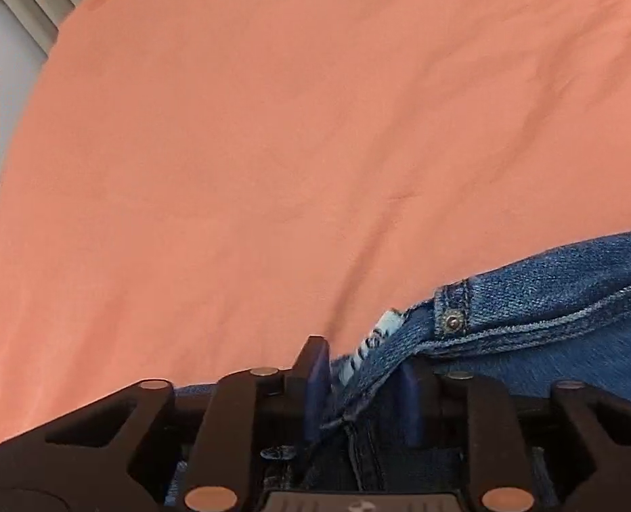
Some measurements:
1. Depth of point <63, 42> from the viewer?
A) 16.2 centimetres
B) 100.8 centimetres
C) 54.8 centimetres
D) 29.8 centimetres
C
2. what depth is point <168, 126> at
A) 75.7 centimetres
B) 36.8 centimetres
B
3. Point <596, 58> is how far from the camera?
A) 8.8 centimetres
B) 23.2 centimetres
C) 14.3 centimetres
B
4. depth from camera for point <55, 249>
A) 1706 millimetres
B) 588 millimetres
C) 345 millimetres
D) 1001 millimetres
C
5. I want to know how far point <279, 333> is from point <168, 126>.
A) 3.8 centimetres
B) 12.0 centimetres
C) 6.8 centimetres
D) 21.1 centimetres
D
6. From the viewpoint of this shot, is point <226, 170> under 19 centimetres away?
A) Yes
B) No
B
